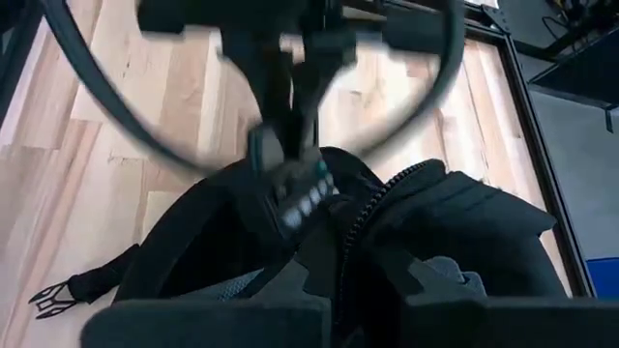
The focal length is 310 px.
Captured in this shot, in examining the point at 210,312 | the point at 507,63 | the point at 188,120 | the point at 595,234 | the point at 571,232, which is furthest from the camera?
the point at 595,234

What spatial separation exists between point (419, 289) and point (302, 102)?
0.155m

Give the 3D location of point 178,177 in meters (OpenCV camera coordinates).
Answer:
(-0.145, 0.001, 0.344)

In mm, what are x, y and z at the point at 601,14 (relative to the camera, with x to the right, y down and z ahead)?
(2124, -1179, 2290)

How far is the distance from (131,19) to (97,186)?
21.9 centimetres

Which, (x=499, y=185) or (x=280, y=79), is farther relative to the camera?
(x=499, y=185)

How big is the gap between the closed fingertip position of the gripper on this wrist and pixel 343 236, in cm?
1.9

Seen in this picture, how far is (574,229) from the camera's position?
0.481m

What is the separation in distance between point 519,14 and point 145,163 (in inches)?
127.14

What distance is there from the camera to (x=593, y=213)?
1930 millimetres

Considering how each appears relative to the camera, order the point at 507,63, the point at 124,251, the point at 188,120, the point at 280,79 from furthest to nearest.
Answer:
the point at 507,63 > the point at 188,120 > the point at 124,251 > the point at 280,79

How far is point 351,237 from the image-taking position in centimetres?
9.0

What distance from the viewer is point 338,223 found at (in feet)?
0.331

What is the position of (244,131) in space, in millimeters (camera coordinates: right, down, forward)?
(-82, -54, 387)

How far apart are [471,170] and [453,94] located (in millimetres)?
139

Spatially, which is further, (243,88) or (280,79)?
(243,88)

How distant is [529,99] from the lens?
1.893 feet

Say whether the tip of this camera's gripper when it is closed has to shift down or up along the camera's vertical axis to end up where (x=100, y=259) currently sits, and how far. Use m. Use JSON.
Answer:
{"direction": "down", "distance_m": 0.061}

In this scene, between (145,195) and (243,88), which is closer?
(145,195)

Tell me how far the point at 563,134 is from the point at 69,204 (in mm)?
2679

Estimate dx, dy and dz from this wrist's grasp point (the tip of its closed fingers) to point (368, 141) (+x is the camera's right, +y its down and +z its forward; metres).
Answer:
(0.070, -0.067, 0.334)

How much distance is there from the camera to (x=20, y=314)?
0.265 meters

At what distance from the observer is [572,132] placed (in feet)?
7.036

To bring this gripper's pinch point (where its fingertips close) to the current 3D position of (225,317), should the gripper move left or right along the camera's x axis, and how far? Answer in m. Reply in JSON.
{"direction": "left", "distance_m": 0.020}

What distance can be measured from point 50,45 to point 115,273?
0.879ft

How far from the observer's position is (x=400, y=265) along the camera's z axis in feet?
0.234

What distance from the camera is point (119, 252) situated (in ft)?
0.991
